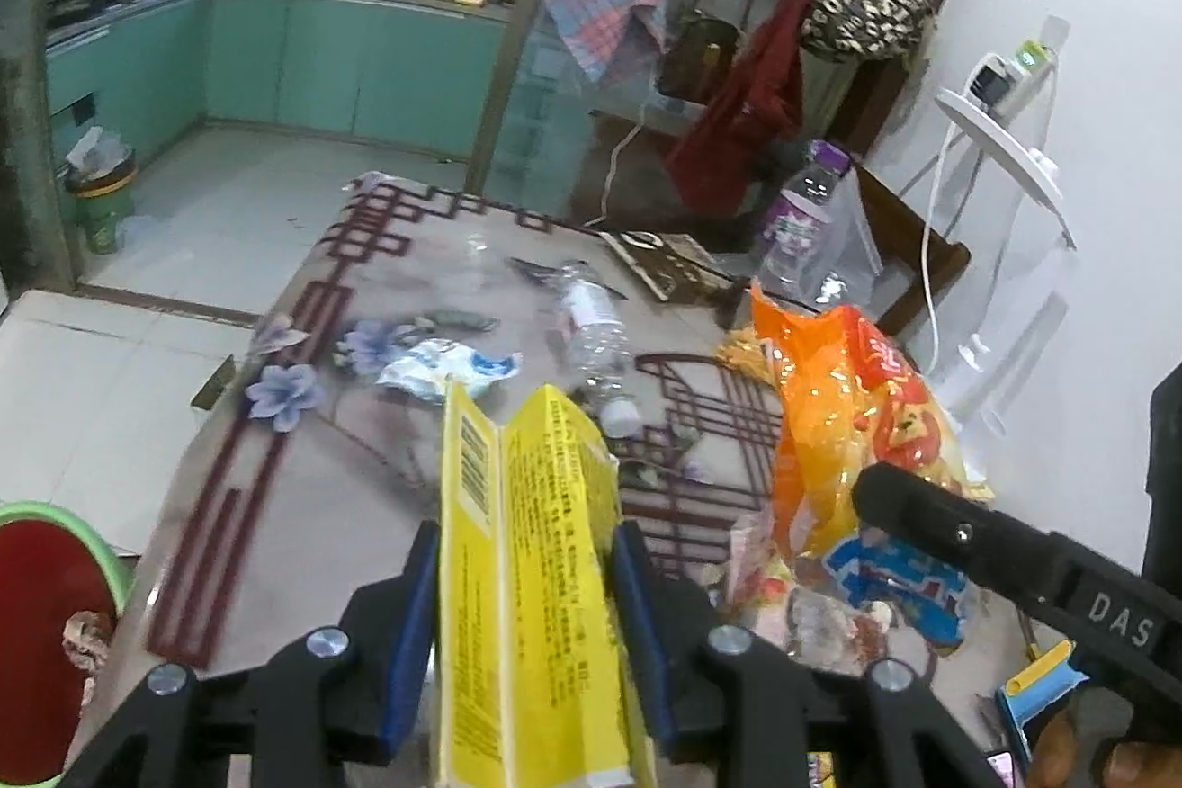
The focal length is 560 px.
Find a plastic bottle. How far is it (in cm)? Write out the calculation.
Pixel: (597, 350)
Endpoints: (564, 357), (628, 343)
Size in the image = √((628 - 564)² + (357 - 343)²) = 66 px
Physical size ≈ 5.7 cm
Depth = focal length · physical size / size in the image = 560 · 5.7 / 66 = 48.4 cm
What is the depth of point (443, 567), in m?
0.10
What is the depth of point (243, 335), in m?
1.38
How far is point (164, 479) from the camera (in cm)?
102.8
